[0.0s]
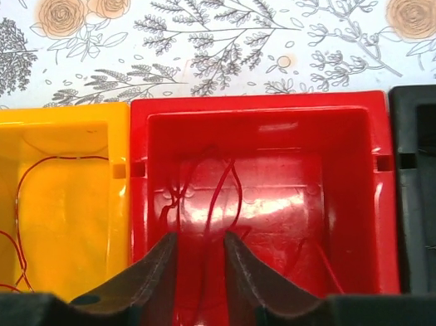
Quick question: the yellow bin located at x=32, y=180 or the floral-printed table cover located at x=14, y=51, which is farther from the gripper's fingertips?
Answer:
the floral-printed table cover
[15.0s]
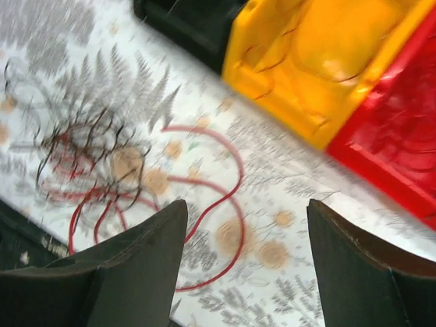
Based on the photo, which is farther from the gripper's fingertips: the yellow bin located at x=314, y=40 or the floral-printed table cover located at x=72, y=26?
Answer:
the floral-printed table cover
